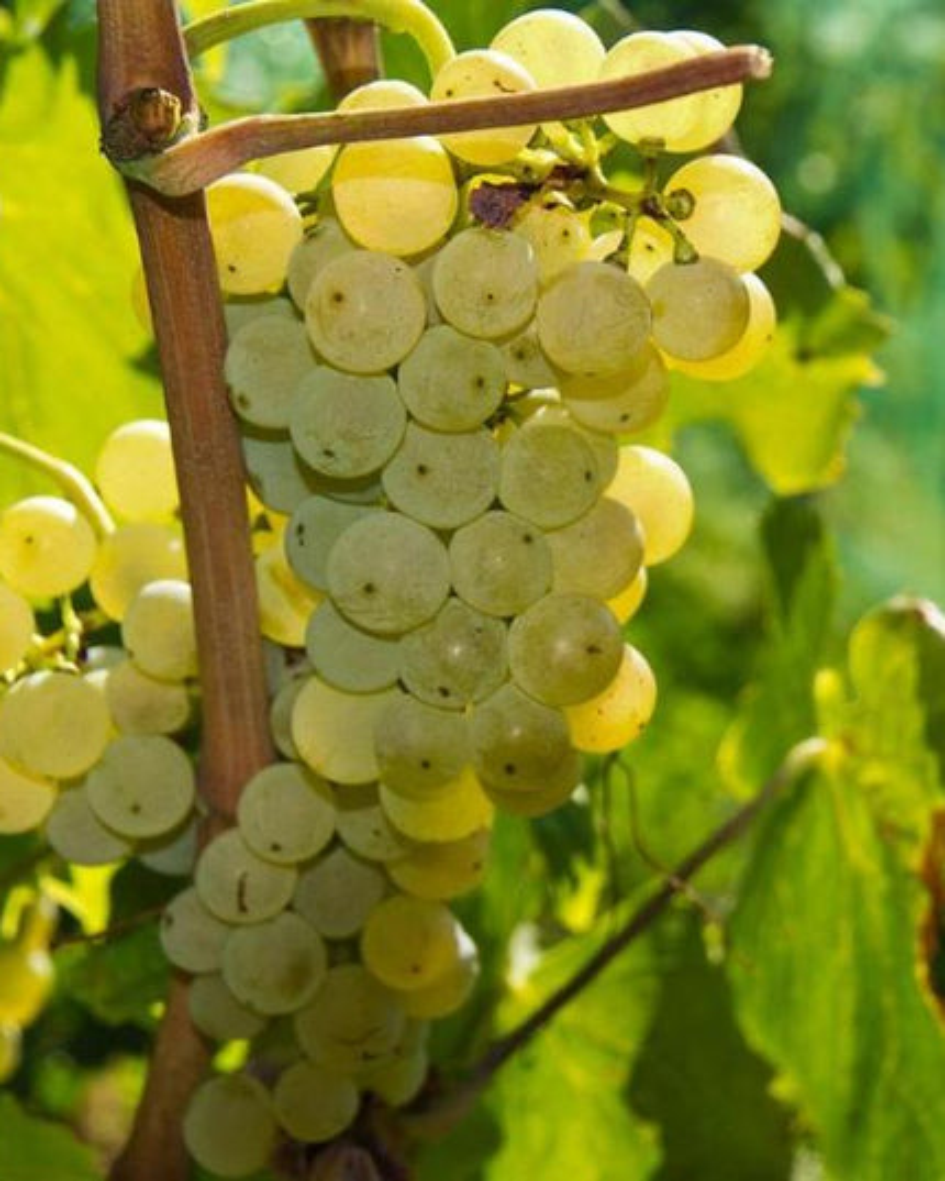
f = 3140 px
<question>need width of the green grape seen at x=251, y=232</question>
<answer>Around 1.5 centimetres.</answer>
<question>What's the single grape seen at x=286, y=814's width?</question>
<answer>Around 1.3 centimetres.</answer>
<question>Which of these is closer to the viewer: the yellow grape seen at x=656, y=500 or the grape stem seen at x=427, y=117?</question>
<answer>The grape stem.</answer>
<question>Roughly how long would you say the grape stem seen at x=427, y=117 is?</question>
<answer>Around 7.3 centimetres.</answer>
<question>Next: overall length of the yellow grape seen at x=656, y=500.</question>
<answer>Around 1.5 centimetres.</answer>
